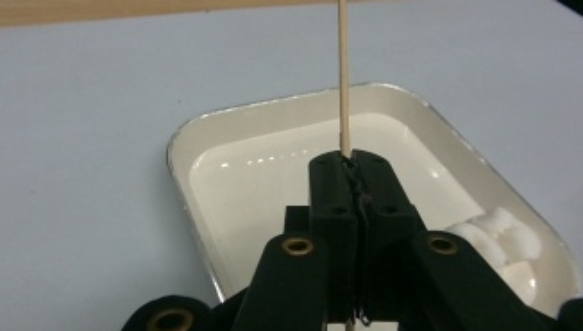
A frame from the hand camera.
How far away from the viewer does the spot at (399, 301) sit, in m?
0.078 metres or so.
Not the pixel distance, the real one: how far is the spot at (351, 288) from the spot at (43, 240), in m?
0.136 metres
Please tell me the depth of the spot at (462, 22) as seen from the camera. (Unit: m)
Maybe 0.353 metres.
